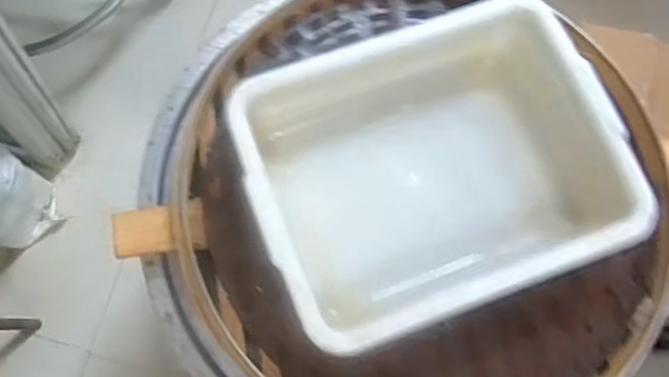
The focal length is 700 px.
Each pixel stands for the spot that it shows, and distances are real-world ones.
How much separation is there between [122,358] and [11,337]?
8.08 inches

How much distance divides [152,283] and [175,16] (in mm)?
900

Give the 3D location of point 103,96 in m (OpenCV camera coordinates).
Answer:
(-0.486, -0.192, 1.418)

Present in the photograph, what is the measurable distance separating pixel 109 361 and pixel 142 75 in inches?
22.67

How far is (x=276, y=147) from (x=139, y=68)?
0.809 metres

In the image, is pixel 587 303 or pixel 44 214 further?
pixel 44 214

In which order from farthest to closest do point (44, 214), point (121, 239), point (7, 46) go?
point (44, 214), point (7, 46), point (121, 239)

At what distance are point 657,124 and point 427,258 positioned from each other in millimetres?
734

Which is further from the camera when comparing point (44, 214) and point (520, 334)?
point (44, 214)

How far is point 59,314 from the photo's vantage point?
4.338ft

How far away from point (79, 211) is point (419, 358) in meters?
0.874

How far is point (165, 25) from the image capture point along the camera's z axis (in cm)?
149.4

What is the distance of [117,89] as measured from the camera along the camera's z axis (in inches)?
56.09

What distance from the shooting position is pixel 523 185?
2.471 ft

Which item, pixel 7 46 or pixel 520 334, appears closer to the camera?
pixel 520 334

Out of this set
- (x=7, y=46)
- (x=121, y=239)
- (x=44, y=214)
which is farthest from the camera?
(x=44, y=214)

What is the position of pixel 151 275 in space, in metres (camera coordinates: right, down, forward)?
(-0.202, 0.095, 0.764)

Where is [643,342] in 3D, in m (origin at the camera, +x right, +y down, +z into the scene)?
(0.301, 0.149, 0.740)

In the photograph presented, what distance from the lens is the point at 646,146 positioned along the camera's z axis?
30.89 inches

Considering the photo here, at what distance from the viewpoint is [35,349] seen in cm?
130.3

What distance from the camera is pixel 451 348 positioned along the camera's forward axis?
0.714m

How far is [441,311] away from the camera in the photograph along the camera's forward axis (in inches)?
25.54

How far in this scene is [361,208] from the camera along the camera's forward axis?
0.756 m
